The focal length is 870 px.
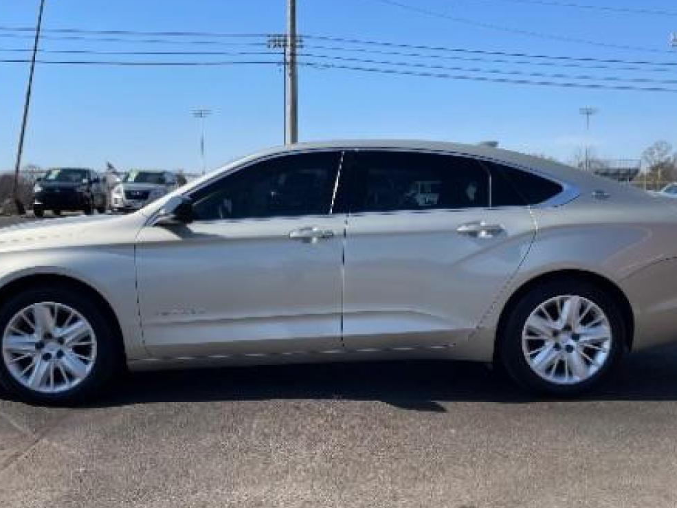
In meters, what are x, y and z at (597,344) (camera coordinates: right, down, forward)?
(1.65, 0.58, 5.53)

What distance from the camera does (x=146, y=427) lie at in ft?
16.2

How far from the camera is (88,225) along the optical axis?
5.49 metres

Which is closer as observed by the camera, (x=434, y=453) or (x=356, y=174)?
(x=434, y=453)

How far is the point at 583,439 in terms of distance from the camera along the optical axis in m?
4.74

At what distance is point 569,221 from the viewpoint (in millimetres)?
5531

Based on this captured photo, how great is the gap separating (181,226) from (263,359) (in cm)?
98

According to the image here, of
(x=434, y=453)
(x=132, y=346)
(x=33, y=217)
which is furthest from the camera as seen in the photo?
(x=33, y=217)

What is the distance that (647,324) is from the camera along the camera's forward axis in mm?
5583

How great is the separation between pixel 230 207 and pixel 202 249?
333 millimetres

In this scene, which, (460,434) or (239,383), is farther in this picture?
(239,383)

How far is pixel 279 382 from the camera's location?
5.90 m

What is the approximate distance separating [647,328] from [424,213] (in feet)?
5.34

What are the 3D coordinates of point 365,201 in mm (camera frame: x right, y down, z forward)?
(170, -336, 5544)

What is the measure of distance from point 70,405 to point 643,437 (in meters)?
3.41

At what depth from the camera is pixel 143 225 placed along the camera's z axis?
17.8 feet

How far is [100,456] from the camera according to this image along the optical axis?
14.7ft

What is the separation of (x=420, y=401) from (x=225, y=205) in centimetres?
174

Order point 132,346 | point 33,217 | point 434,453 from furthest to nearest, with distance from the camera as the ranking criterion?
1. point 33,217
2. point 132,346
3. point 434,453

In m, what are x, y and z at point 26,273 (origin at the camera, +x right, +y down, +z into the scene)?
(-1.92, 0.12, 5.31)

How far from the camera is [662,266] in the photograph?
5.56m

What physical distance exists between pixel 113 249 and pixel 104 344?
23.0 inches

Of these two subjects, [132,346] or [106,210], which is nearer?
[132,346]
